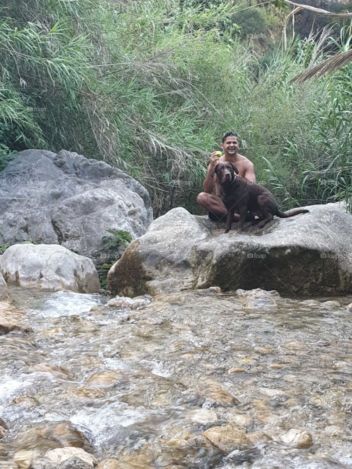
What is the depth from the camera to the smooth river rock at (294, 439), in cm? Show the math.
Opposite edges: (280, 436), (312, 441)
Actual span parallel to the image plane ≈ 11.2 cm
Span in the image = sqrt((312 - 280)^2 + (441 - 436)^2) = 32 px
Focal length ≈ 500 px
Depth = focal length * actual span / span in the image = 500 * 11.2 / 32 = 175.0 cm
